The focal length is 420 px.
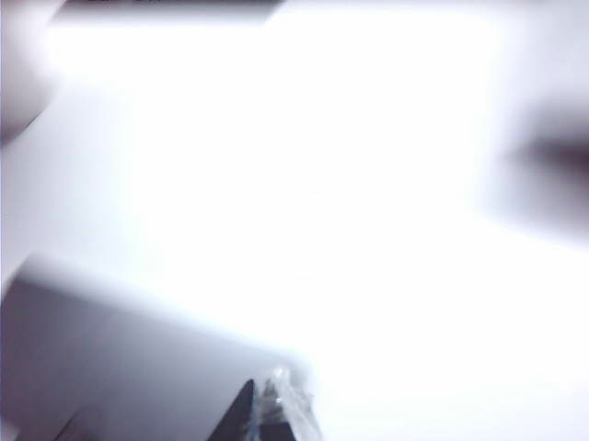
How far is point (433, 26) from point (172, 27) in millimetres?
325

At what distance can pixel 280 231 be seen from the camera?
38.8 cm

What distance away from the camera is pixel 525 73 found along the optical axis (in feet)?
1.22

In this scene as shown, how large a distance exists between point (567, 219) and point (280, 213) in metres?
0.23

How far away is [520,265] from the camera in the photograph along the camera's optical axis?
0.32 m

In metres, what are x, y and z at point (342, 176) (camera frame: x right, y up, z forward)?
(0.040, 0.040, 0.390)

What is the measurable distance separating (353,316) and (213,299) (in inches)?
5.08

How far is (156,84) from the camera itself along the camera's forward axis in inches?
20.10

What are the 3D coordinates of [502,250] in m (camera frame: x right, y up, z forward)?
(0.157, -0.024, 0.327)

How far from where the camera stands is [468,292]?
32.3cm

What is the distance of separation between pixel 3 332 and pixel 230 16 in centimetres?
43.6

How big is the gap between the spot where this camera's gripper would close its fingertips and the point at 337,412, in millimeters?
250

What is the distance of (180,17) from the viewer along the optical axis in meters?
0.54

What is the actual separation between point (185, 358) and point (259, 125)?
0.24 metres

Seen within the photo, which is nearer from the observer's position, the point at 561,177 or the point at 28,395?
the point at 561,177

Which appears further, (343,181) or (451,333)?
(343,181)

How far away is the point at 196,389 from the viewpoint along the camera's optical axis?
354 mm

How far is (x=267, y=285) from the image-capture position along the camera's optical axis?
14.64 inches

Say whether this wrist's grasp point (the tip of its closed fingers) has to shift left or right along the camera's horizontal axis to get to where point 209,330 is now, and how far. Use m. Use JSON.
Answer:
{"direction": "left", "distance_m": 0.071}

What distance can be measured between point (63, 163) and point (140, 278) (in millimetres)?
202

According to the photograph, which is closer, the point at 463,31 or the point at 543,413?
the point at 543,413

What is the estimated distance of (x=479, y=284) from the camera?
323 millimetres

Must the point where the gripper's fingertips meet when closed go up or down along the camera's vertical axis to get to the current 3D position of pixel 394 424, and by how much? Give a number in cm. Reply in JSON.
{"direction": "down", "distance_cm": 11.2}

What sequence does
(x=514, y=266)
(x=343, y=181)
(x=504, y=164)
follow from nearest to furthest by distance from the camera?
1. (x=514, y=266)
2. (x=504, y=164)
3. (x=343, y=181)

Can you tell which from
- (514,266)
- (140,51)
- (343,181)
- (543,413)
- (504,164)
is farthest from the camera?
(140,51)

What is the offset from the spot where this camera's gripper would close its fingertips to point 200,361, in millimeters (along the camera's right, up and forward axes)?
(-77, -86, 266)

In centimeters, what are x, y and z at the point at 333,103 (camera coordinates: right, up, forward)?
(3.4, 11.7, 42.3)
